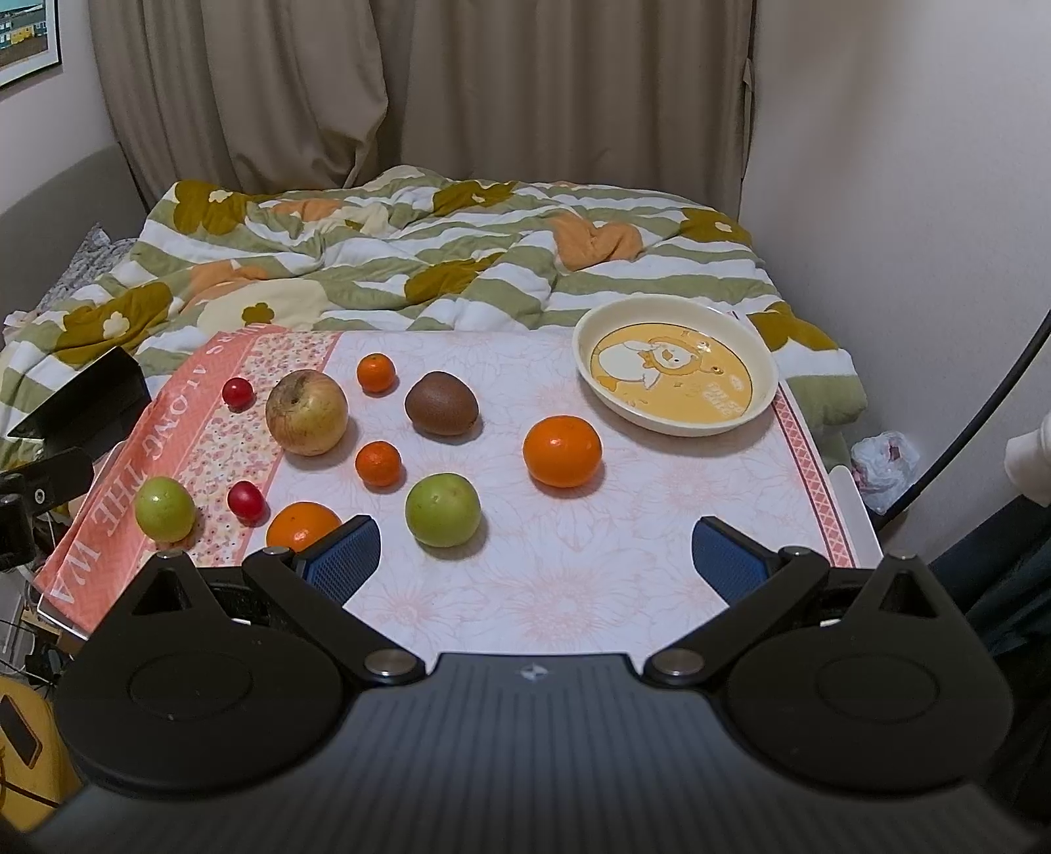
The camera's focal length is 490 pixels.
With respect to the camera, is the smooth green fruit near (443, 508) moved farther or closer when it's brought to the bowl near (676, 366)? -> Farther.
To get to the bowl near (676, 366) in this view, which way must the smooth green fruit near (443, 508) slide, left or right? -> Right.
Considering the gripper fingers open to 30 millimetres, is the orange near (563, 446) too wide to fit between them? -> Yes.
Check this for me: is the smooth green fruit near (443, 508) narrower than 20 millimetres? -> No.
To put the smooth green fruit near (443, 508) at the bowl near (676, 366), which way in the frame must it move? Answer with up or down. -> Up.
So if the smooth green fruit near (443, 508) were to go to where the orange near (563, 446) is, what's that move in the camera's left/right, up/down and forward/back? (Unit: millimetres) -> Right by 81 millimetres, up by 38 millimetres and forward by 45 millimetres.
